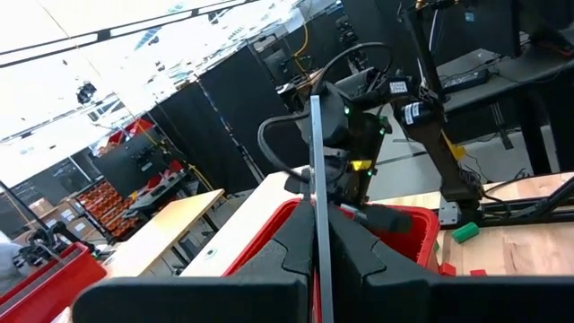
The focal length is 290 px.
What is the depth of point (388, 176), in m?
2.86
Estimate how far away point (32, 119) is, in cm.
406.0
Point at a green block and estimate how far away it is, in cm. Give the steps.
Location: (465, 232)
Endpoints: (454, 238), (477, 226)
Span in the image = √((477 - 454)² + (238 - 226)²) = 26 px
Physical span ≈ 6.5 cm
Distance = focal length · physical span / span in the image = 290 · 6.5 / 26 = 72.5 cm
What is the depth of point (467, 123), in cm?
245.8
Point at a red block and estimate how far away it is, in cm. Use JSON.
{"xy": [449, 269], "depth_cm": 69.7}
